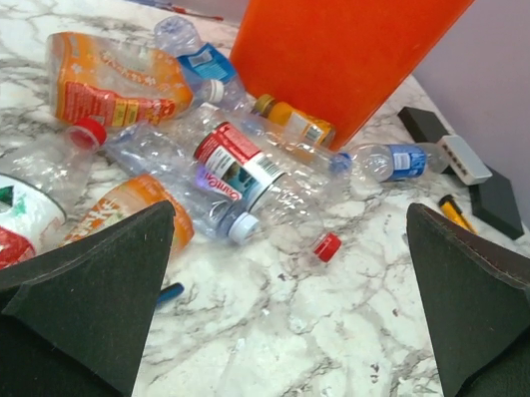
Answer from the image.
With x growing to the right, is centre_x minus the orange label seen at (117,83)'s x greater than zero?
a: no b: yes
b
Swinging the camera to the right, is the orange label seen at (117,83) lost from view later or earlier than the middle of the current shot?
a: later b: earlier
b
